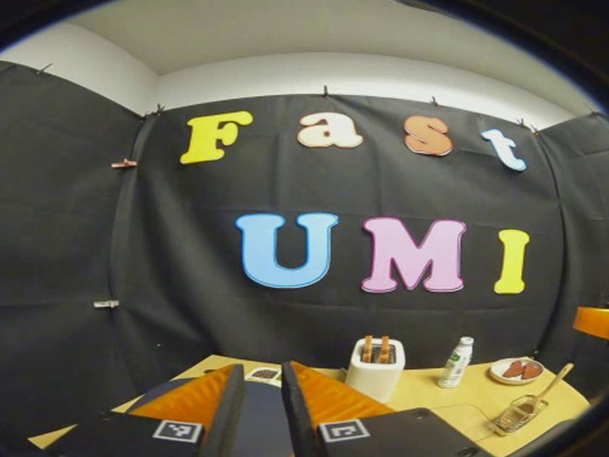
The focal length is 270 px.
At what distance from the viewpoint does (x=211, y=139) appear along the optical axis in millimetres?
945

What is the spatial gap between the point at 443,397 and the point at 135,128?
1.633m

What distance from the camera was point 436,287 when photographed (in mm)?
749

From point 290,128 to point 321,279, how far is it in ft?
2.015

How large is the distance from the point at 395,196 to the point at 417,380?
648 mm

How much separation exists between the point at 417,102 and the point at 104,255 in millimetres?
1374

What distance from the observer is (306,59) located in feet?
3.320

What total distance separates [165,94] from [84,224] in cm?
82.7

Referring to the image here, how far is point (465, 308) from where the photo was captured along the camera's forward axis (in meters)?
0.713

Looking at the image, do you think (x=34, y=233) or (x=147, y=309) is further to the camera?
(x=147, y=309)

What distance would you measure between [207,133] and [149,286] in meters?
0.715

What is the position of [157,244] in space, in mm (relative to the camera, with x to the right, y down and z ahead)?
(-539, 55, 880)

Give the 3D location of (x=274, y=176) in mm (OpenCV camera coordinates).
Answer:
(-99, -202, 897)

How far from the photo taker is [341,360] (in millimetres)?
771

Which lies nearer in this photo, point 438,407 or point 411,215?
point 438,407

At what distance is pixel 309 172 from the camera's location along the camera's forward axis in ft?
2.916

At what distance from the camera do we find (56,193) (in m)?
0.617

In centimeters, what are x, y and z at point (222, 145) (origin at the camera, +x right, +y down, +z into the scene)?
(-29.9, -36.5, 94.2)

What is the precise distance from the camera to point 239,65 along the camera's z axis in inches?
41.45

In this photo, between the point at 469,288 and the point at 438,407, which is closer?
the point at 438,407

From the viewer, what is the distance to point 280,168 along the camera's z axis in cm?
90.1
